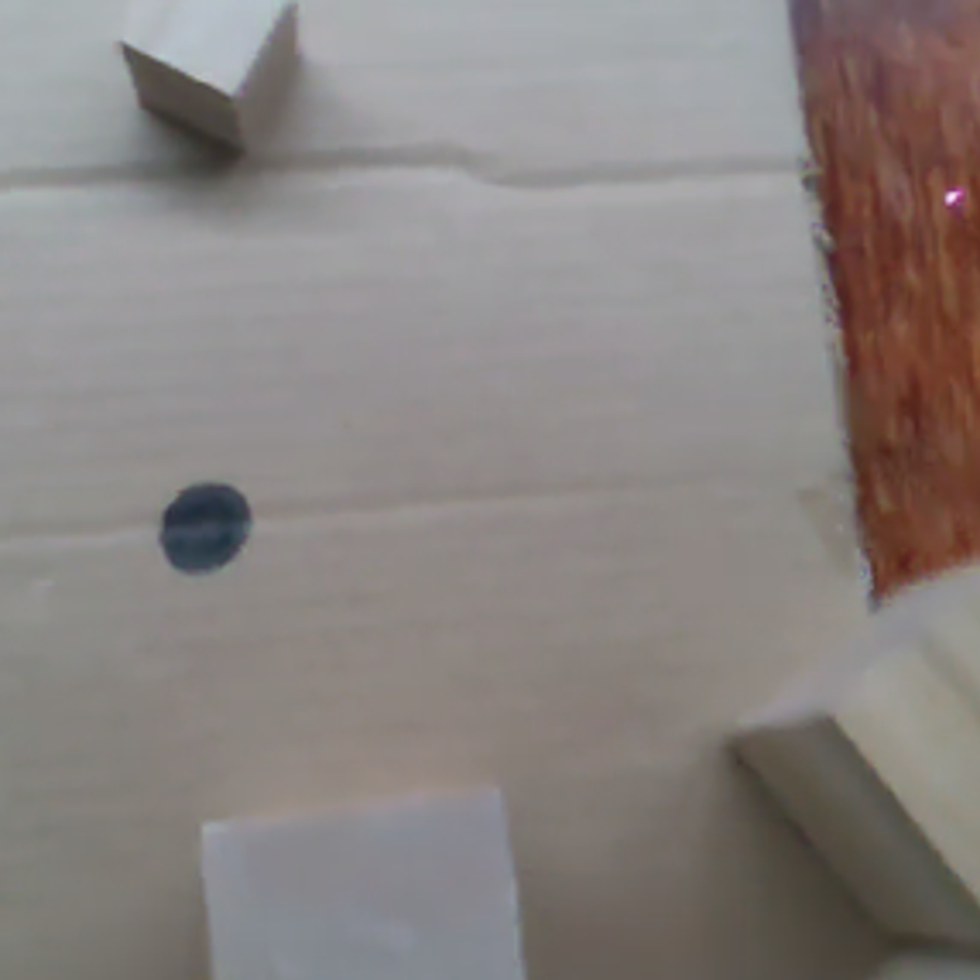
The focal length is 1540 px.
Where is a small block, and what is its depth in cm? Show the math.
Pixel: (217, 97)
Endpoints: (131, 75), (292, 75)
Apparent size = 292 − 131 = 161 px
Actual size ≈ 3.9 cm
Distance from the camera = focal length × actual size / apparent size = 1540 × 3.9 / 161 = 37.3 cm
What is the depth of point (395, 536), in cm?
36.7
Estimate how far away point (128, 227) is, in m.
0.375
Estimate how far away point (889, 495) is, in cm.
37.8
